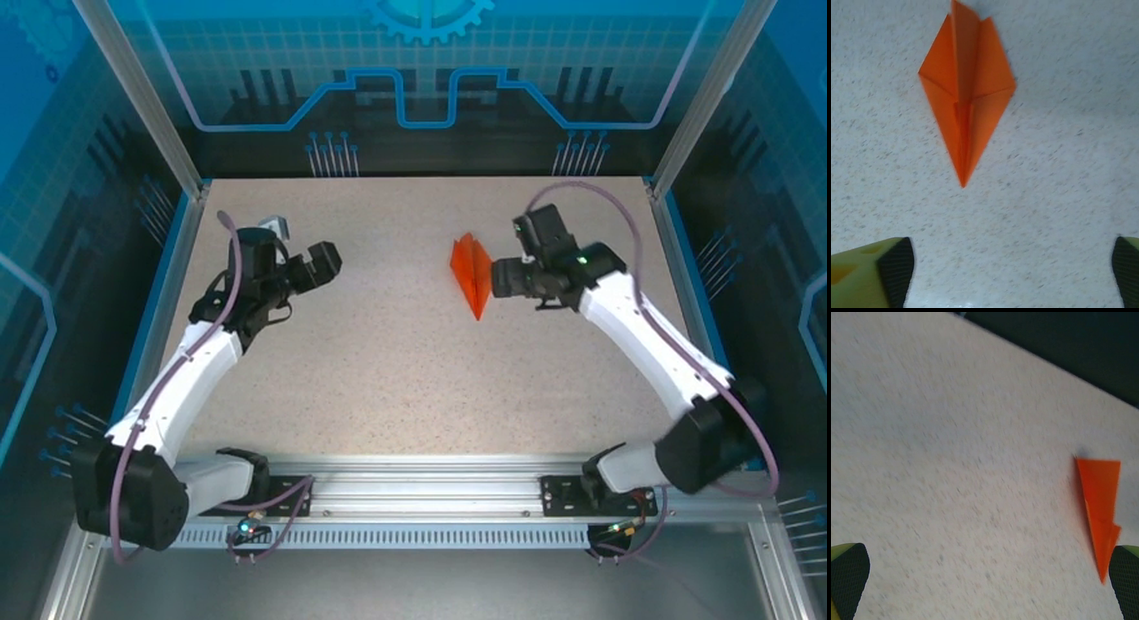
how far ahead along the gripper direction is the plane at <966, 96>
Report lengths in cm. about 21.7 cm
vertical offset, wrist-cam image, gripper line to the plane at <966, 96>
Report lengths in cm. up by 0.7 cm
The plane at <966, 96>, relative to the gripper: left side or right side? left
